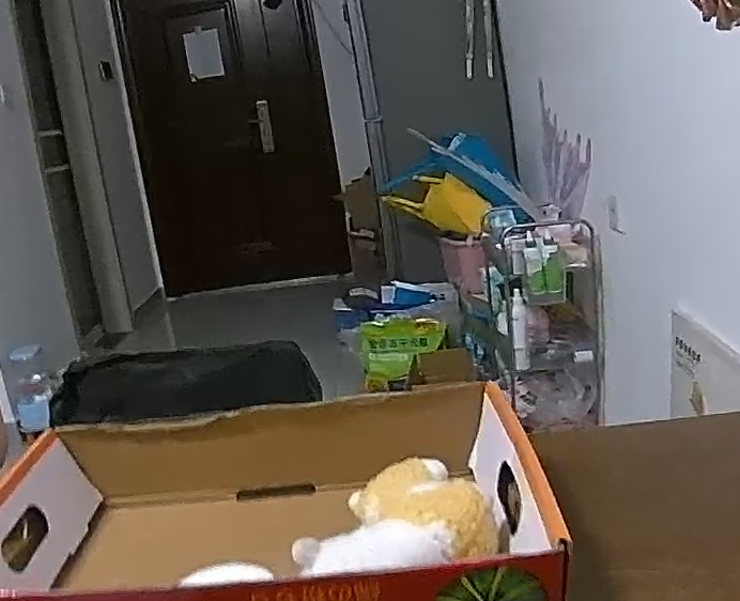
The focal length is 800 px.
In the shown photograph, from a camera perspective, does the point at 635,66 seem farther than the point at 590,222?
No

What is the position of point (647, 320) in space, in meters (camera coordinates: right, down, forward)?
(0.623, 0.028, 1.712)

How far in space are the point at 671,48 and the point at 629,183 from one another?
1.416 ft

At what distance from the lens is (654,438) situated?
60.7cm

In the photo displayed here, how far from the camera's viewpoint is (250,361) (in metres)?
1.313

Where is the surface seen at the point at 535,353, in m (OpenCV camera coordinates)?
(0.449, 0.134, 2.131)

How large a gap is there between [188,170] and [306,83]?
0.900m

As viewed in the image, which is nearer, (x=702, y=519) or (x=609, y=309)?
(x=702, y=519)

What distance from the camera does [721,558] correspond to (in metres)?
0.433

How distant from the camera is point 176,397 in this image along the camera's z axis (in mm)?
1329

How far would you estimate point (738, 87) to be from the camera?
3.662ft

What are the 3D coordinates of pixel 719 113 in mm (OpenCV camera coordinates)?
(581, -320, 1205)

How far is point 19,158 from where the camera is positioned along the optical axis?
314.7cm

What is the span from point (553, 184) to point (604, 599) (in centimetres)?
214.6

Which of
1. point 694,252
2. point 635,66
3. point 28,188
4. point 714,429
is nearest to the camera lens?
point 714,429

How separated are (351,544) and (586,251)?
174.3 centimetres

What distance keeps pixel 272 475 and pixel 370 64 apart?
2.614 m

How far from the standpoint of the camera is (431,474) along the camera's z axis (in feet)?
1.547

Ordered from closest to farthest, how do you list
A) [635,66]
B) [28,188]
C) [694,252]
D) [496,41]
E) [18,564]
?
[18,564] → [694,252] → [635,66] → [496,41] → [28,188]

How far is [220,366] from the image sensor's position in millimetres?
1330

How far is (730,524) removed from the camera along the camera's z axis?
18.46 inches

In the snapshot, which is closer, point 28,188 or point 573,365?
point 573,365

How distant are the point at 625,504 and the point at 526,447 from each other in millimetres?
119
